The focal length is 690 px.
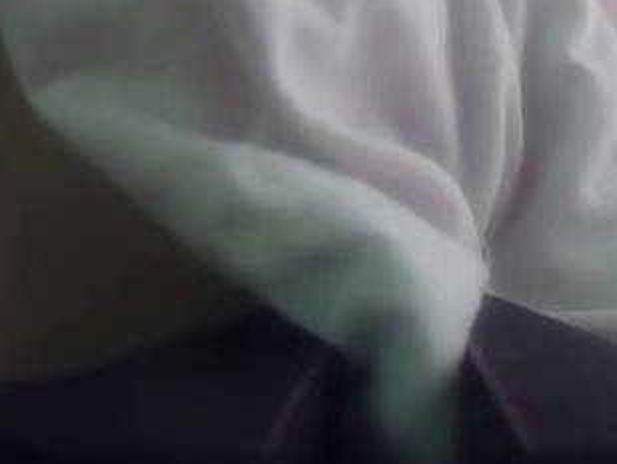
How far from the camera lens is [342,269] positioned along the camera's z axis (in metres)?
0.073

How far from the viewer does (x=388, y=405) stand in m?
0.073

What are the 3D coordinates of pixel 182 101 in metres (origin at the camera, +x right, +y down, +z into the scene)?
(-0.014, -0.014, 0.075)

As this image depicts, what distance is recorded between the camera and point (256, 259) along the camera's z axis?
0.075 m

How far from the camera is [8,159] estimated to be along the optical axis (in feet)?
0.265

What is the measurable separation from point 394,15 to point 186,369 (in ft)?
0.175

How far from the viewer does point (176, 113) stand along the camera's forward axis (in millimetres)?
75

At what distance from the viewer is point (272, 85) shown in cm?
7.4

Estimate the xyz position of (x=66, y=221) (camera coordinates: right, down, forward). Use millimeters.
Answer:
(-31, -1, 84)

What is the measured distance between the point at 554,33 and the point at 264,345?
0.288 ft

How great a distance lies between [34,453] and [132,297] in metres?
0.046

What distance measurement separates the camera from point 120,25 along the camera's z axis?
0.073 metres

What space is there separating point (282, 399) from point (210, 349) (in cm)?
1.5

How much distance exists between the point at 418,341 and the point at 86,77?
4.7cm

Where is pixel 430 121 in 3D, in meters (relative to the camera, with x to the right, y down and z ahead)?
(0.017, -0.015, 0.093)

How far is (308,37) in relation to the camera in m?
0.079

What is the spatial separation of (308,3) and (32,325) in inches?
2.05

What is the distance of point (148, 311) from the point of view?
0.288 feet
